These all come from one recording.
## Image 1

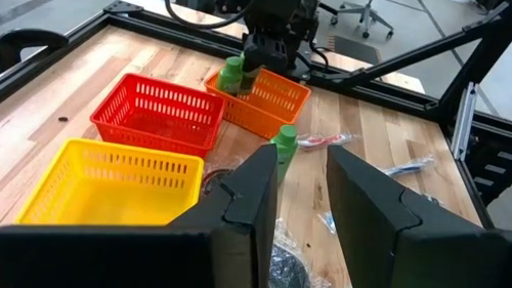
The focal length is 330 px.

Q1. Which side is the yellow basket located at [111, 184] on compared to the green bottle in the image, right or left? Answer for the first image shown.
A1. left

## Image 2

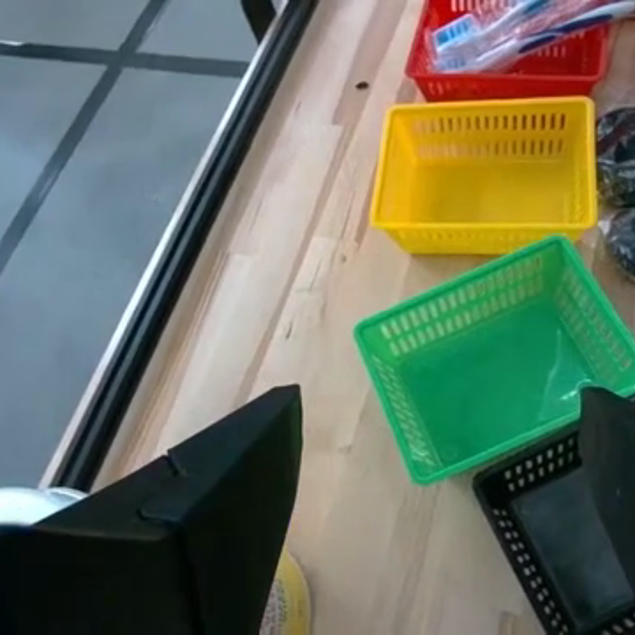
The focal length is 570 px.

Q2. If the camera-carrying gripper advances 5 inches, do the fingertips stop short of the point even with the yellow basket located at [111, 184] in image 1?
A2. yes

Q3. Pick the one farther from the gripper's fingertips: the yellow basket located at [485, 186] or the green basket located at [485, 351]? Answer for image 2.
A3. the yellow basket

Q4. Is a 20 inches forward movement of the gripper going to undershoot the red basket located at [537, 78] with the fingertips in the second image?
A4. no

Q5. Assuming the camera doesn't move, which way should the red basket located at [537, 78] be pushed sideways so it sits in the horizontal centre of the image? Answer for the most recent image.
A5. left

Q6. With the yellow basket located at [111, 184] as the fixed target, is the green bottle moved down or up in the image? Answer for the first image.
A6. down

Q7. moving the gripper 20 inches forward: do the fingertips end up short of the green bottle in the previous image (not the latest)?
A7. no

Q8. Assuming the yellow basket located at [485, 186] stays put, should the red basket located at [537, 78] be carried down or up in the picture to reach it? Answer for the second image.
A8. down

